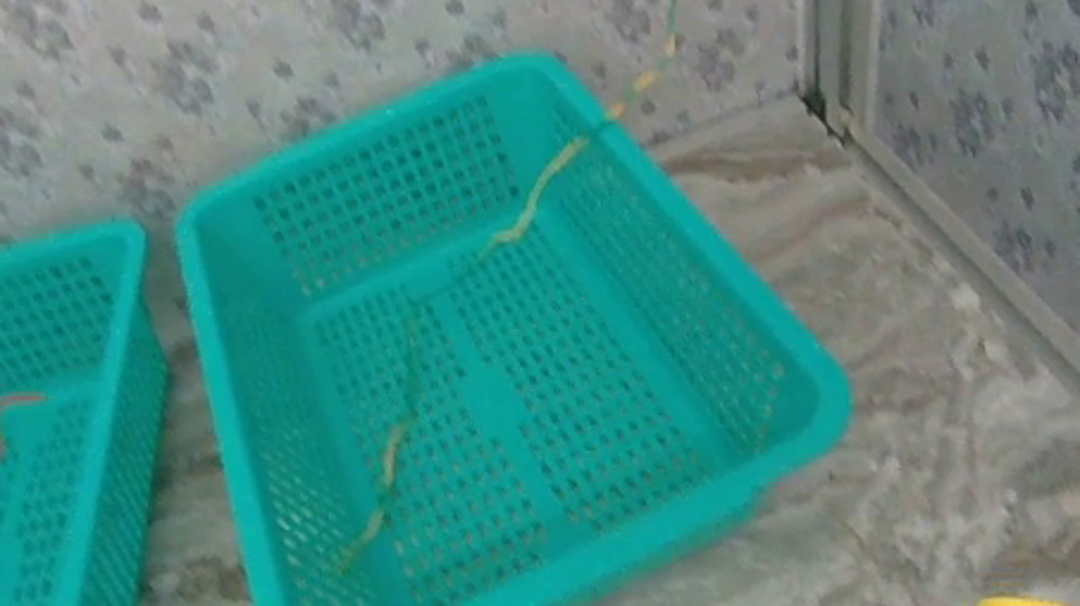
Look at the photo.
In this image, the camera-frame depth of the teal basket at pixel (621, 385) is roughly 53.7 centimetres.
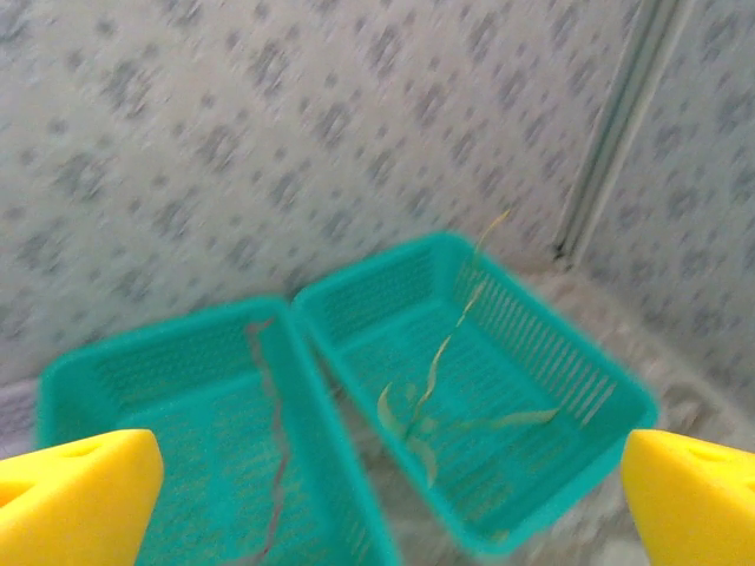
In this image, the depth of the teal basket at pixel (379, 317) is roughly 65.1 centimetres.
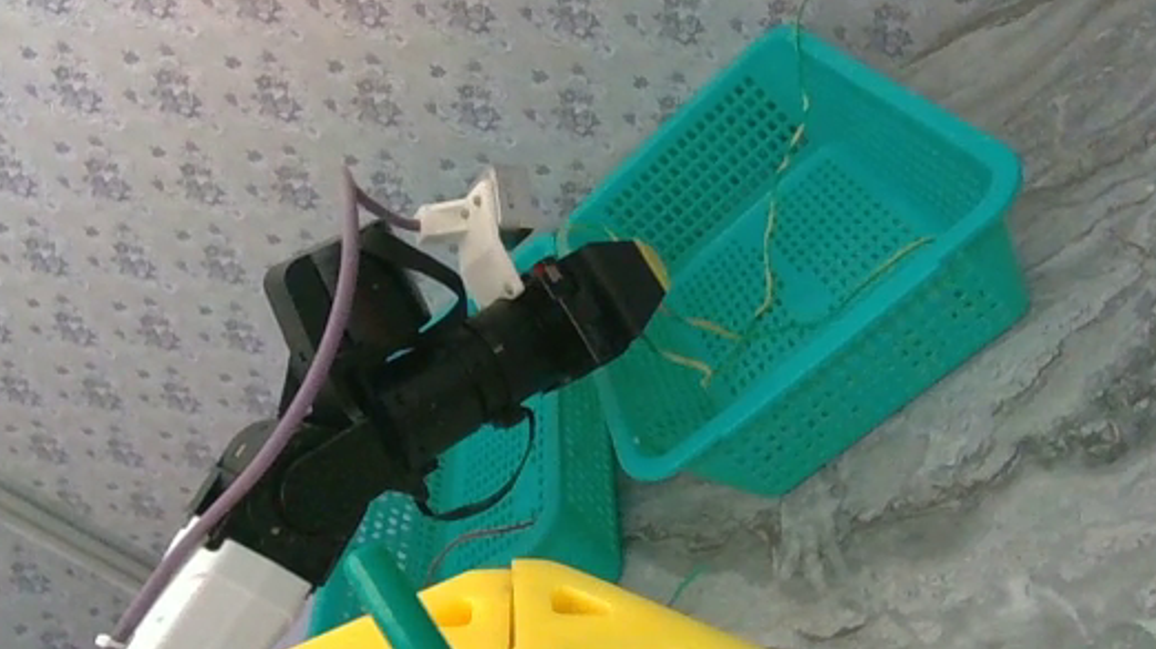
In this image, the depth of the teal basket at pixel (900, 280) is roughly 42.7 centimetres.
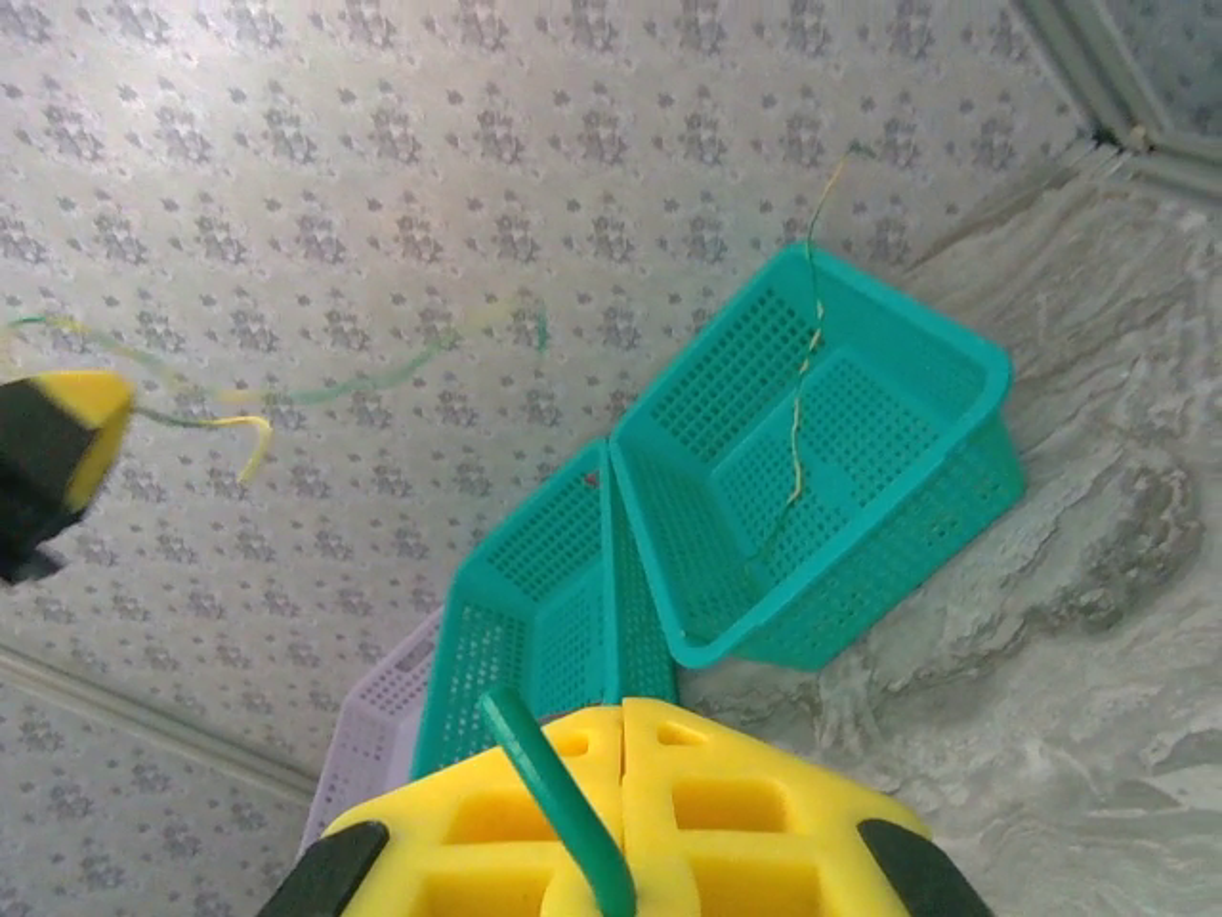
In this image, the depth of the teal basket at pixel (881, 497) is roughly 41.1 centimetres.
